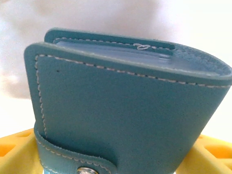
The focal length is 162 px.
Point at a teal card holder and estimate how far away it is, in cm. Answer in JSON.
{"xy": [127, 112], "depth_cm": 5.1}
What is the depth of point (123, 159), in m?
0.064
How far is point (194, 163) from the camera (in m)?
0.067
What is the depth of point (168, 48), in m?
0.070
